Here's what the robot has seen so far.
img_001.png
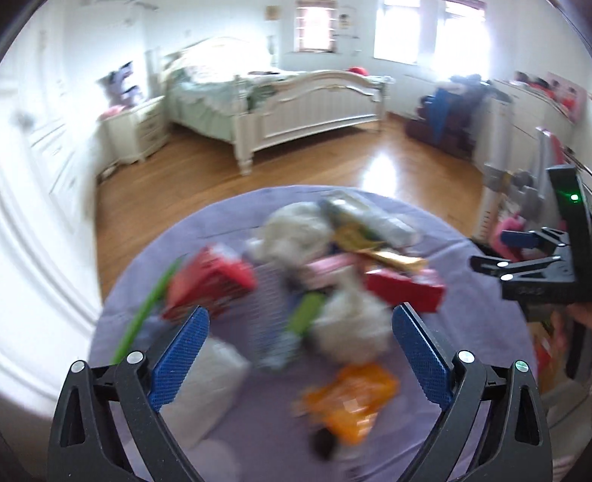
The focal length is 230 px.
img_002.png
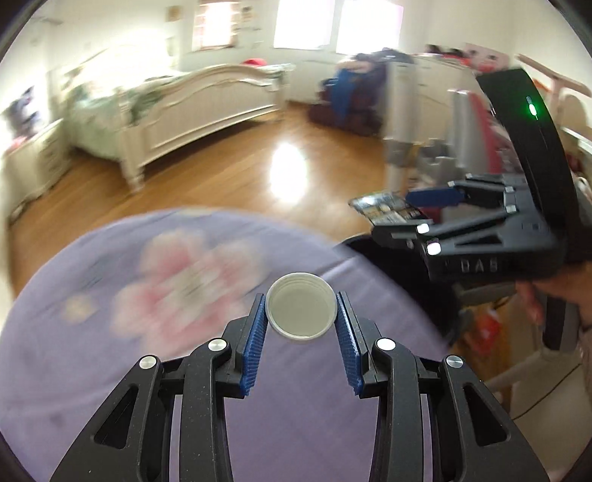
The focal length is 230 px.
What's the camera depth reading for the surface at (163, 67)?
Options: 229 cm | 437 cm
229 cm
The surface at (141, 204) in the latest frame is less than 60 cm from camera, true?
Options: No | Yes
No
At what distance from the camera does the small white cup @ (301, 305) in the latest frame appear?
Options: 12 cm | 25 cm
12 cm
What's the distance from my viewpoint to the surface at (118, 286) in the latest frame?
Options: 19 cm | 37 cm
19 cm
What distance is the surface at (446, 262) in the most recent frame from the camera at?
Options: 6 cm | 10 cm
10 cm
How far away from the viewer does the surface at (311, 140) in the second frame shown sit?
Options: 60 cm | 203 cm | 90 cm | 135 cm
203 cm
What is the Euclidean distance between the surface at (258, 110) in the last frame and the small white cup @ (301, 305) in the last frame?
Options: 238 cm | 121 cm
238 cm
